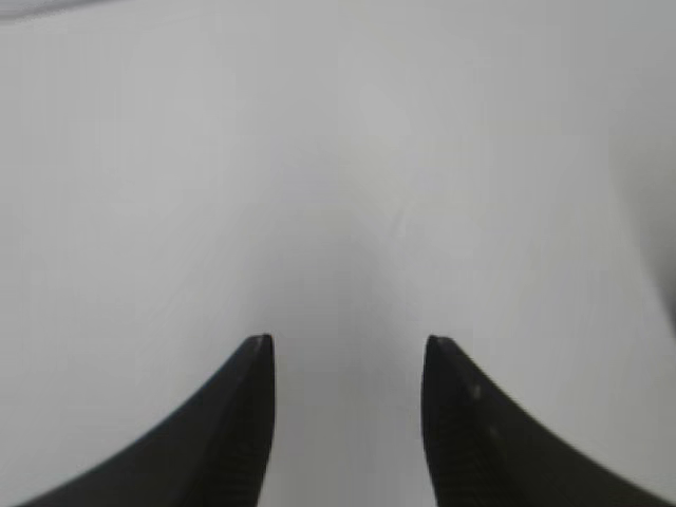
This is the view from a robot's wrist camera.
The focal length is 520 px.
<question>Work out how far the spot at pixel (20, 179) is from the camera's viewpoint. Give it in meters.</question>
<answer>Roughly 0.299 meters</answer>
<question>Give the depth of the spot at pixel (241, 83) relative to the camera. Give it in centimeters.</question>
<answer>Roughly 31.3 centimeters</answer>
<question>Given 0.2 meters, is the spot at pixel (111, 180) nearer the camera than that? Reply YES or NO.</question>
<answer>NO</answer>
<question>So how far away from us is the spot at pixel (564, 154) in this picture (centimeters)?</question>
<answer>Roughly 28.3 centimeters</answer>
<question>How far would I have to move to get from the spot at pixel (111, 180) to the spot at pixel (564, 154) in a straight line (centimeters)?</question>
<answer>Roughly 25.1 centimeters</answer>
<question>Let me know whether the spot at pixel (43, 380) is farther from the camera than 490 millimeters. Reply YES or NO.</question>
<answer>NO</answer>
